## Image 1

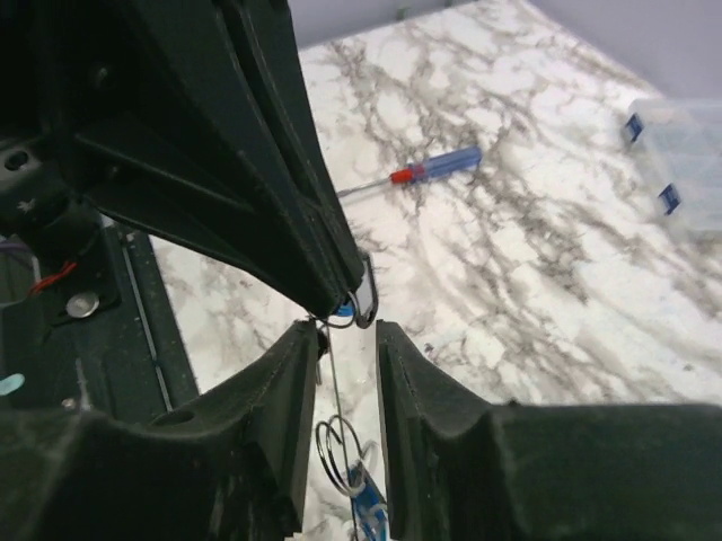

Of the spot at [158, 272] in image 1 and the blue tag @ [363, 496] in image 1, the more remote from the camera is the spot at [158, 272] in image 1.
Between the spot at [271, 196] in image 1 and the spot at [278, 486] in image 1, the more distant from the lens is the spot at [271, 196] in image 1.
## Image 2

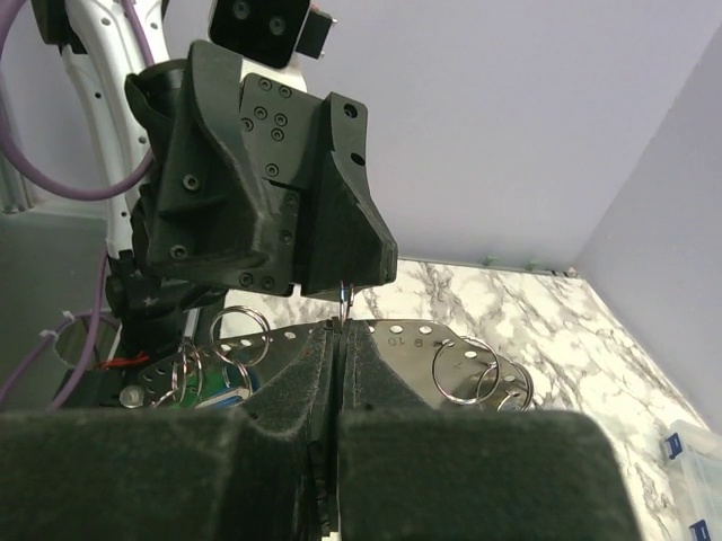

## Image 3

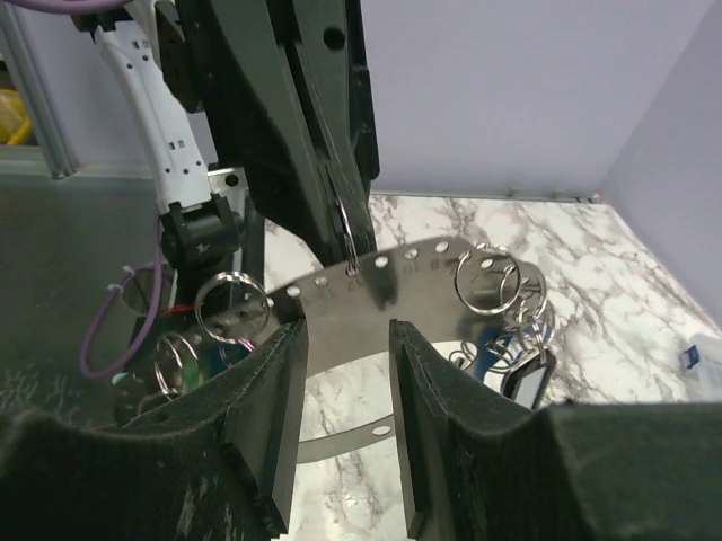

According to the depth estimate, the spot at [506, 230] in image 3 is 80 cm from the camera.
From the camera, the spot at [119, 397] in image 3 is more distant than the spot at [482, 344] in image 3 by 31 cm.
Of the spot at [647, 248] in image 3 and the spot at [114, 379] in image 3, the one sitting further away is the spot at [647, 248] in image 3.
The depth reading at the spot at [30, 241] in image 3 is 62 cm.
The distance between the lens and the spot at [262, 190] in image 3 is 18 cm.
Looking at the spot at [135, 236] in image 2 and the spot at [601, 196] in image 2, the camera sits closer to the spot at [135, 236] in image 2.
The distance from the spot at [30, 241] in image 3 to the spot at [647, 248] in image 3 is 103 cm.
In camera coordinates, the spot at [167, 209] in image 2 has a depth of 17 cm.
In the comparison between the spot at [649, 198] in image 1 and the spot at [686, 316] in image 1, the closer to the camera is the spot at [686, 316] in image 1.
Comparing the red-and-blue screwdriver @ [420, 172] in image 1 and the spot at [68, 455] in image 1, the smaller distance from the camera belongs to the spot at [68, 455] in image 1.
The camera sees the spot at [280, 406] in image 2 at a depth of 8 cm.
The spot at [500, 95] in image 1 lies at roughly 63 cm from the camera.
